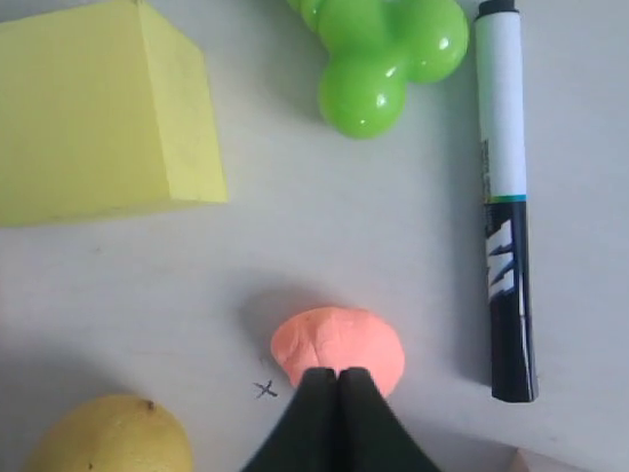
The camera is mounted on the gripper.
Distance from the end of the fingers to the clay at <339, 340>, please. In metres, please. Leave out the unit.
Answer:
0.085
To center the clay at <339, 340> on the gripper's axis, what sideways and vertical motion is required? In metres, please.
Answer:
0.002 right / 0.028 down
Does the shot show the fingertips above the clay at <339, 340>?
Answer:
no
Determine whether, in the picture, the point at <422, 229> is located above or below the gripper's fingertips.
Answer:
above
